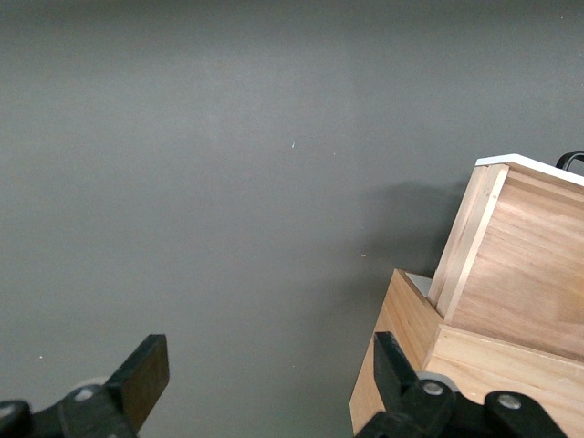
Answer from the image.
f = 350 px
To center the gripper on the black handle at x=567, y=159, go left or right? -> right
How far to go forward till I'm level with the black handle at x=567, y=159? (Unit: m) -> 0.234
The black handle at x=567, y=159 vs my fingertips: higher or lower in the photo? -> higher
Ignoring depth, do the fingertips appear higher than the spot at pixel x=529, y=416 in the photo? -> yes
